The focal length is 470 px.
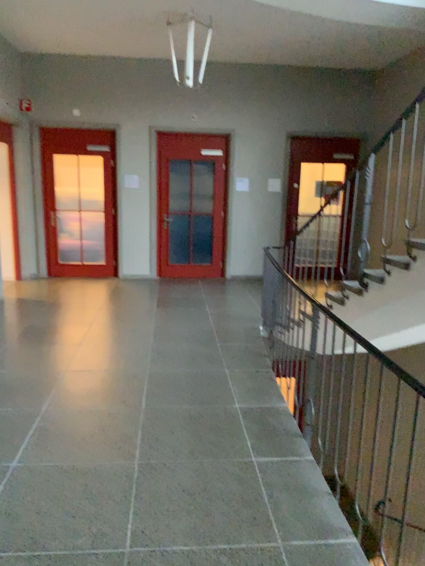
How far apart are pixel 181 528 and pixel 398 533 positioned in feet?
3.14

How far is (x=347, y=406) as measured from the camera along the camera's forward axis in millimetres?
2305

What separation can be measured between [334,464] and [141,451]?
3.66ft

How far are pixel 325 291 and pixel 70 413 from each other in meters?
2.25

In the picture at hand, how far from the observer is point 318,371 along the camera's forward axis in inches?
108

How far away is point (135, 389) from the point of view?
359 centimetres

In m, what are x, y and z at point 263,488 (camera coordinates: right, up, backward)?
(0.27, -1.12, -2.48)

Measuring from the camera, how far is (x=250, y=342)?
4.67 meters

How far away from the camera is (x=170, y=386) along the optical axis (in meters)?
3.65

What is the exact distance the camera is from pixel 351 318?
3.93 metres

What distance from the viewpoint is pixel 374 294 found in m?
3.66

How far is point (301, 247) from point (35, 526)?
3403 mm

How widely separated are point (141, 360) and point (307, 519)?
2206mm

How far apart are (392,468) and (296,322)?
1.47m

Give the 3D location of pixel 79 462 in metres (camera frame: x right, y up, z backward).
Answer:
(-0.75, -1.05, -2.66)

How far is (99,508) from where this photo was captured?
229 cm

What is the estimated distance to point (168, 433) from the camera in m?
2.99

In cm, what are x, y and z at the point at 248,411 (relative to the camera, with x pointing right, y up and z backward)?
(26, -95, -332)
